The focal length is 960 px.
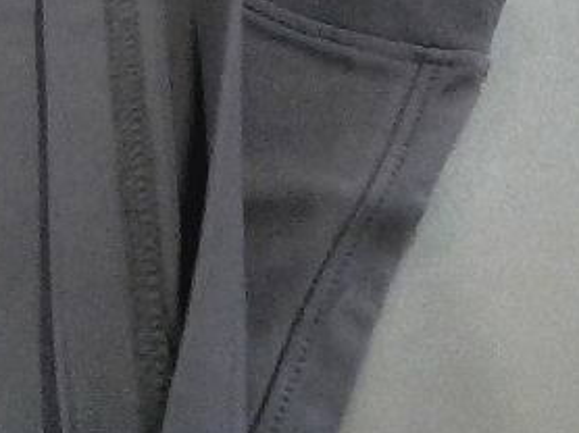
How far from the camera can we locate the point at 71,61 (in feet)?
0.667

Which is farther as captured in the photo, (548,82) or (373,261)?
(548,82)

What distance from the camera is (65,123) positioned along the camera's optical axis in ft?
0.651

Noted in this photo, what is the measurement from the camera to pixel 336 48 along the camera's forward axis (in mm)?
219

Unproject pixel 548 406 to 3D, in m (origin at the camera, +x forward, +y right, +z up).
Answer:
(0.204, 0.050, -0.037)

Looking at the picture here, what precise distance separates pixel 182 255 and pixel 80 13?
6.0 centimetres

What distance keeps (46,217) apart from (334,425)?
0.069 m

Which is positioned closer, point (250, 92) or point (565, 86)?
point (250, 92)

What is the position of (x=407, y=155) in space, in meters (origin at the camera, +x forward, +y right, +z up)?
(0.214, 0.025, 0.013)

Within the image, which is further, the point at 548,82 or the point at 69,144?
the point at 548,82

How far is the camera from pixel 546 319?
0.691 feet

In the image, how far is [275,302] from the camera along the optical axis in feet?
0.650

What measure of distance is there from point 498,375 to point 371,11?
8.4 cm

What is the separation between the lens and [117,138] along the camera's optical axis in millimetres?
200

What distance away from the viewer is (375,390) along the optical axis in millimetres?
198

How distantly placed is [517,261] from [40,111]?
0.346ft

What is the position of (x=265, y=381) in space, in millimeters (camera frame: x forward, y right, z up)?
(194, -5, -32)

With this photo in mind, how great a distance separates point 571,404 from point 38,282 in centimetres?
10.8

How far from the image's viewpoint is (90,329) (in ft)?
0.611

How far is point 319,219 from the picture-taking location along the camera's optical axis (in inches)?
8.03

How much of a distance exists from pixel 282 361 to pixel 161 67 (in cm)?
6.7
